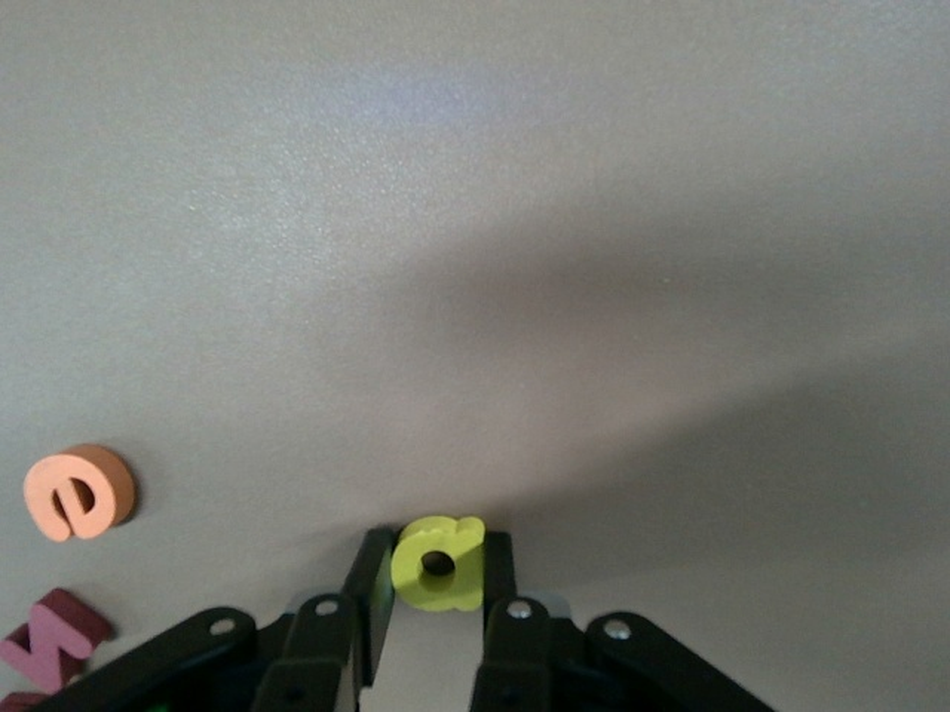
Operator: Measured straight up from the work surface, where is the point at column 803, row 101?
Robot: 0.0 centimeters
